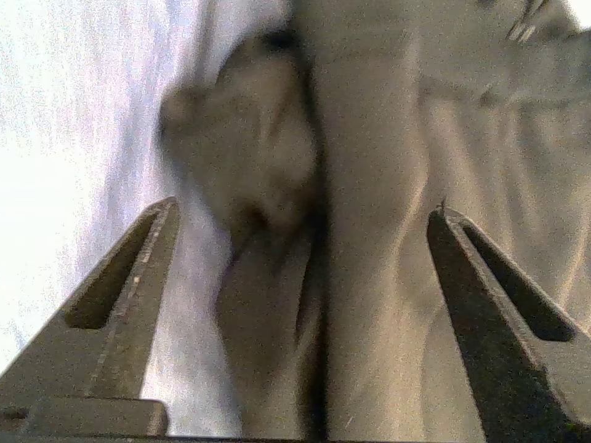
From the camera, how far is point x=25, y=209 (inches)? Point x=25, y=209 appears at a camera distance of 5.0 inches.
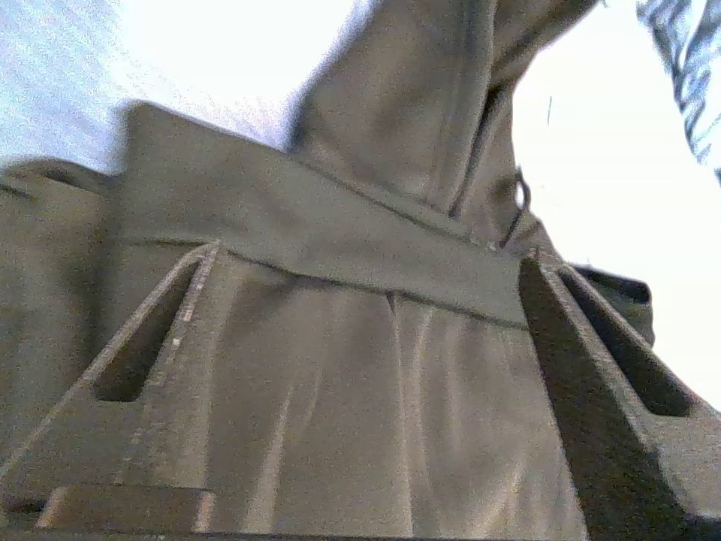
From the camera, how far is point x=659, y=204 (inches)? Point x=659, y=204 appears at a camera distance of 30.9 inches.
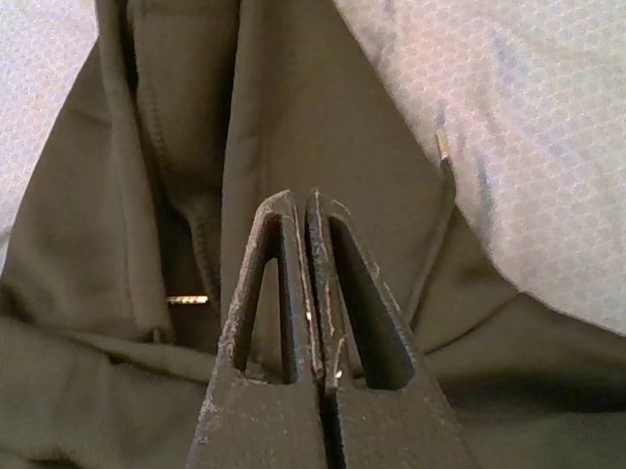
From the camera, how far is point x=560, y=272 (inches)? Point x=560, y=272 appears at a camera distance of 10.5 inches.
